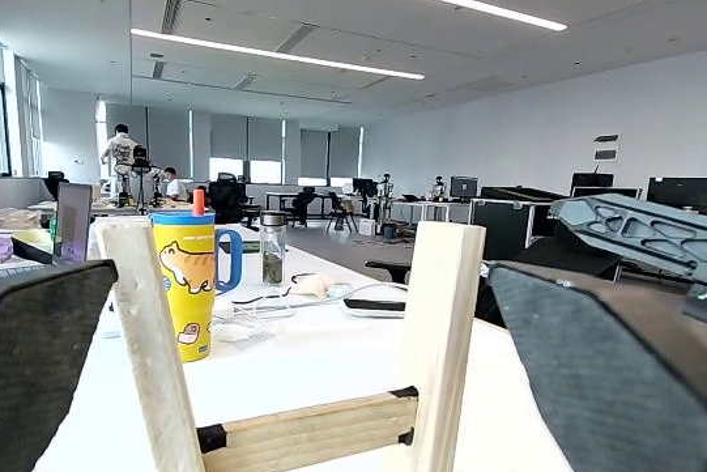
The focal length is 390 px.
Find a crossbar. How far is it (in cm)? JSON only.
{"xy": [307, 432], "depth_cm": 18.6}
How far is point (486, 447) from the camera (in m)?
0.382
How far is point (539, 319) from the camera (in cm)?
6.9
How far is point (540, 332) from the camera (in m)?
0.068
